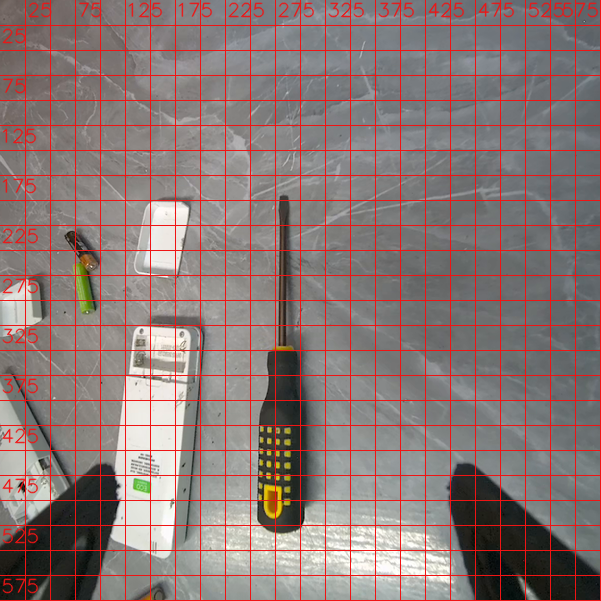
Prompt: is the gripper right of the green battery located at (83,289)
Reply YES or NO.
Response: YES

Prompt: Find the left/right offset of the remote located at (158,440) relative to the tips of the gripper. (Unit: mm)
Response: left by 80

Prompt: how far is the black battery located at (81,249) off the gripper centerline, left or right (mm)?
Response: left by 170

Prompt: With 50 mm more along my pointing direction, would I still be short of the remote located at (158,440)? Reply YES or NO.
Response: YES

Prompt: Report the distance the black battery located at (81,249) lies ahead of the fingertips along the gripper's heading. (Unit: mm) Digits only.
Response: 219

